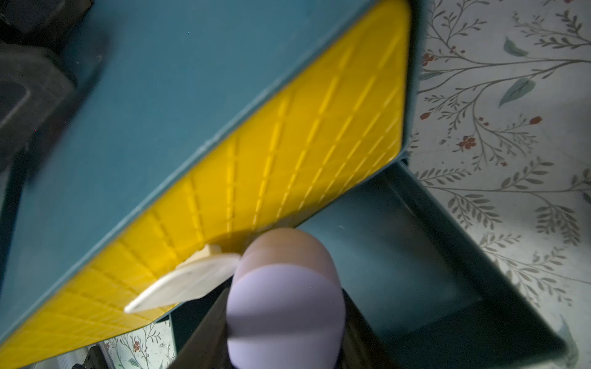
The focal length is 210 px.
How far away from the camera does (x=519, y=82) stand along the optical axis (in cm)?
19.8

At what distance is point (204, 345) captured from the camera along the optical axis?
0.06 meters

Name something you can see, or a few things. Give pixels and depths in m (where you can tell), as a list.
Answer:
- open drawer [416, 249]
- yellow drawer [287, 160]: 0.056 m

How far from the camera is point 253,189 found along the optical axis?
6.0 cm

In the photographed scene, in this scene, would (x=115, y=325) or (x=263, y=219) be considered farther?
(x=115, y=325)

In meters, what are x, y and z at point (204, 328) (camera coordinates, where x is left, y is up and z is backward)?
(0.027, -0.045, -0.068)

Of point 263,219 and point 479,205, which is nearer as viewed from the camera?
point 263,219

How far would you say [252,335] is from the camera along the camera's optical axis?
0.07 metres

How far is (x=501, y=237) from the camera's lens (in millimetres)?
179

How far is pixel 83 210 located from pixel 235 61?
0.06 m

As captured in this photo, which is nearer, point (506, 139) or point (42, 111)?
point (42, 111)

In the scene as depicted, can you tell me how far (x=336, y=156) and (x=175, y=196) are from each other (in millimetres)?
46

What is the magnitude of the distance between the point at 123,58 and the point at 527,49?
1.076ft

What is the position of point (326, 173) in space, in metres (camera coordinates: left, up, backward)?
(-0.014, 0.002, -0.073)

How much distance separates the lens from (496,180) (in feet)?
0.62

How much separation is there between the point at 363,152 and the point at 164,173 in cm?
6.1

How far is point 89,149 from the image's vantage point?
0.07 metres

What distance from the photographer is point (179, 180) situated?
1.78 inches
